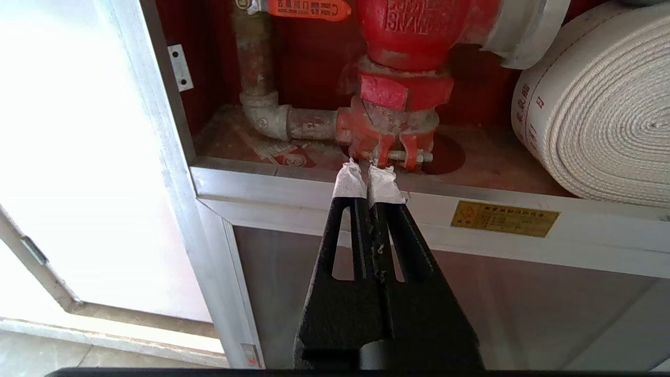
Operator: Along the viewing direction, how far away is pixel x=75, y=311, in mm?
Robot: 1051
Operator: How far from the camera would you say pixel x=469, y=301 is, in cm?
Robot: 42
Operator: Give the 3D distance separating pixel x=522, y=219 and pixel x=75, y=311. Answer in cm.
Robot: 128
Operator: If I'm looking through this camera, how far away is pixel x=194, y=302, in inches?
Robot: 38
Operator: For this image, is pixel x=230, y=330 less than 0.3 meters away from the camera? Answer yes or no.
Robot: No.
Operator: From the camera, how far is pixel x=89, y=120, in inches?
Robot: 24
